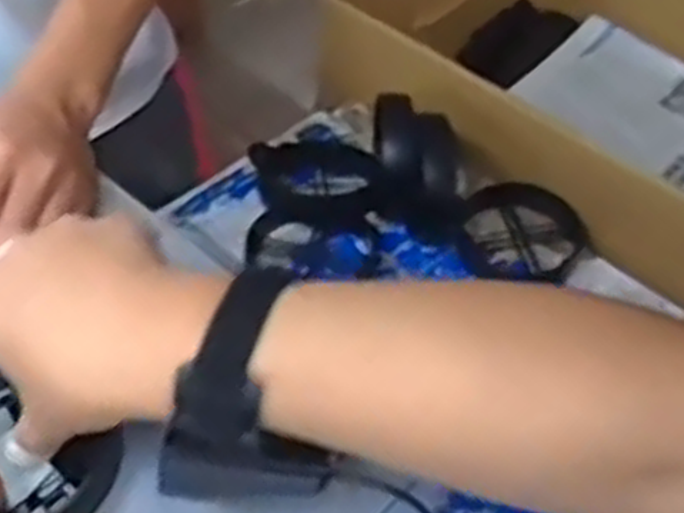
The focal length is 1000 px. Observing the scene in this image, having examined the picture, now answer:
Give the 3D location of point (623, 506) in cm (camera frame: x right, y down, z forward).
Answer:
(10.8, 9.6, 38.0)

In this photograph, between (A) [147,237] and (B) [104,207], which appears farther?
(B) [104,207]

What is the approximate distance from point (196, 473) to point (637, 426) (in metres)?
0.186

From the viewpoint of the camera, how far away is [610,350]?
0.373 meters

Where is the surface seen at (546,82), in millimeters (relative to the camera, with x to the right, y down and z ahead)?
(234, -200, 1122)

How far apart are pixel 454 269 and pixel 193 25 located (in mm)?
1260

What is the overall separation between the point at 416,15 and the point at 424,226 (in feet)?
1.241

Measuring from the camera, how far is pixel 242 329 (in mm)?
404

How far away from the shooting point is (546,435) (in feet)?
1.217

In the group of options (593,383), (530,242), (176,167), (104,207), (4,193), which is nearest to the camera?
(593,383)

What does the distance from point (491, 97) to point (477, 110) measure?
0.058ft

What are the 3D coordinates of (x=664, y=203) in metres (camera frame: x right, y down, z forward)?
(0.248, -0.040, 0.748)

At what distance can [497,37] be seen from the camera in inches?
77.70

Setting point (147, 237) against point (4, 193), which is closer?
point (147, 237)

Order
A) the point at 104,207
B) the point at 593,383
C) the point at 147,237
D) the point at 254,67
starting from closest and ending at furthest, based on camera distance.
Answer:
the point at 593,383 → the point at 147,237 → the point at 104,207 → the point at 254,67

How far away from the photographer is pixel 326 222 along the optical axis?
822 mm

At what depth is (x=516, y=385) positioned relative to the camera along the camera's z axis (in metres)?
0.373

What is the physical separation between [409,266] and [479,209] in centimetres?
8.4

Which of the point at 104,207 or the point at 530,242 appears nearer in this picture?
the point at 104,207

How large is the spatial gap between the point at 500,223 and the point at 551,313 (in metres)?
0.430

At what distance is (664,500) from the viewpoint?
0.368 metres

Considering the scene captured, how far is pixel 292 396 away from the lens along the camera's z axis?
39.4 centimetres

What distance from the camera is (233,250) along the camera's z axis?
2.592ft
